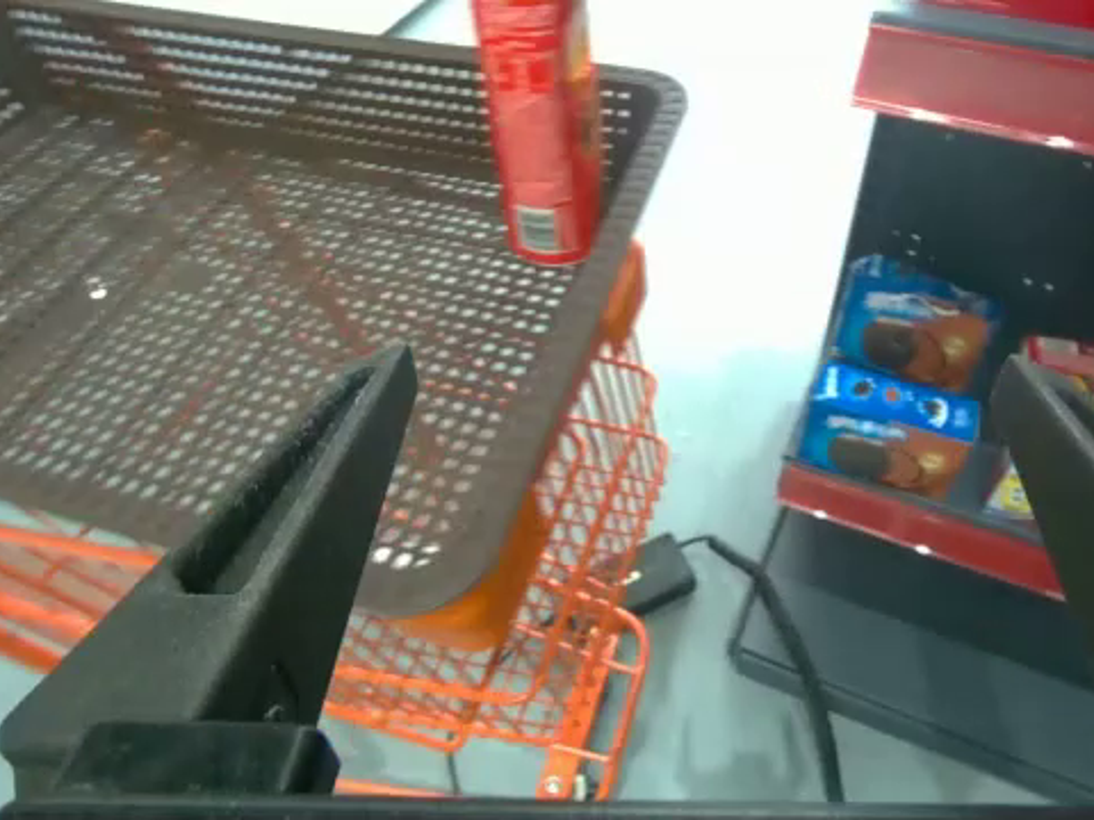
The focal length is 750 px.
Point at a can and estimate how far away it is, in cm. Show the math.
Pixel: (541, 78)
Endpoints: (493, 136), (597, 121)
Size in pixels = √((597 − 493)² + (136 − 121)²) = 105 px
Physical size ≈ 5.3 cm
Depth = focal length × physical size ÷ size in pixels = 750 × 5.3 ÷ 105 = 37.9 cm
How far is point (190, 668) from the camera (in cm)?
7.0
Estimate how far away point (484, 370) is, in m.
0.41
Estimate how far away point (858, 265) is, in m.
0.69
